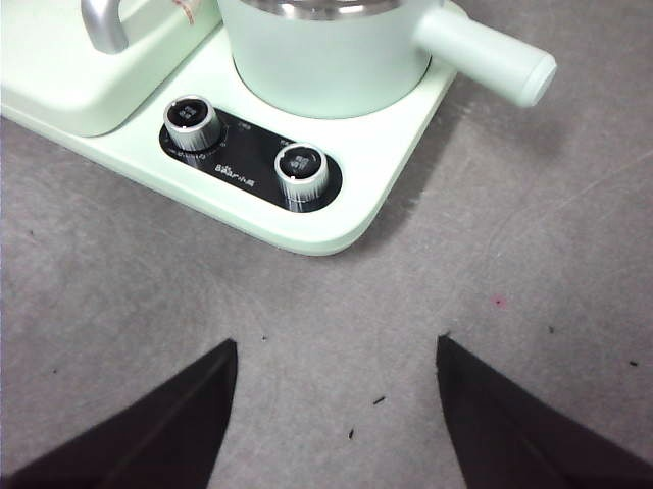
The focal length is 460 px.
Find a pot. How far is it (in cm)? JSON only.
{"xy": [318, 58], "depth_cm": 28.0}
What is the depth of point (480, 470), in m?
0.09
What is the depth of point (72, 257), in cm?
34.3
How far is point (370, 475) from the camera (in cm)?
27.3
